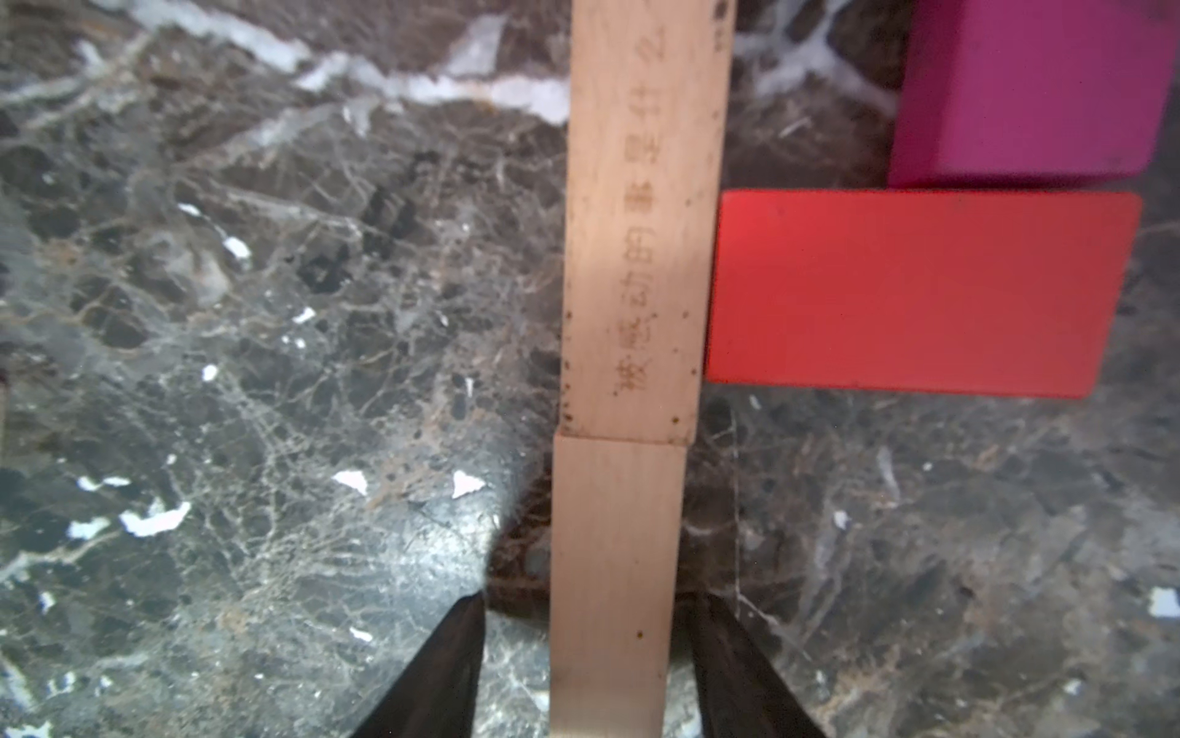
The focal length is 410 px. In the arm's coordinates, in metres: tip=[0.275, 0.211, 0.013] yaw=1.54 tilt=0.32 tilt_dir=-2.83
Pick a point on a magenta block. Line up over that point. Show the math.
Magenta block: at (1035, 90)
Going straight down, the gripper lands at: (586, 615)
Error right in the image ≈ 0.065 m
Error up in the image ≈ 0.094 m
Image right, in the arm's axes = (cos(yaw), sin(yaw)) = (cos(1.54), sin(1.54)) = (0.031, 1.000)
Image up, in the arm's axes = (-sin(yaw), cos(yaw)) = (-1.000, 0.031)
Move = error right × image right + error up × image up = 0.065 × (0.031, 1.000) + 0.094 × (-1.000, 0.031) = (-0.092, 0.068) m
New position = tip + move = (0.275, 0.211) + (-0.092, 0.068) = (0.183, 0.279) m
Distance to move = √((-0.092)² + 0.068²) = 0.114 m
Lined up already (within 0.02 m)? 0.114 ≥ 0.02, so no
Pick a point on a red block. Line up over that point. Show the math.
Red block: at (914, 294)
Going straight down, the gripper lands at: (586, 615)
Error right in the image ≈ 0.053 m
Error up in the image ≈ 0.067 m
Image right, in the arm's axes = (cos(yaw), sin(yaw)) = (cos(1.54), sin(1.54)) = (0.031, 1.000)
Image up, in the arm's axes = (-sin(yaw), cos(yaw)) = (-1.000, 0.031)
Move = error right × image right + error up × image up = 0.053 × (0.031, 1.000) + 0.067 × (-1.000, 0.031) = (-0.065, 0.055) m
New position = tip + move = (0.275, 0.211) + (-0.065, 0.055) = (0.210, 0.266) m
Distance to move = √((-0.065)² + 0.055²) = 0.085 m
Lined up already (within 0.02 m)? 0.085 ≥ 0.02, so no
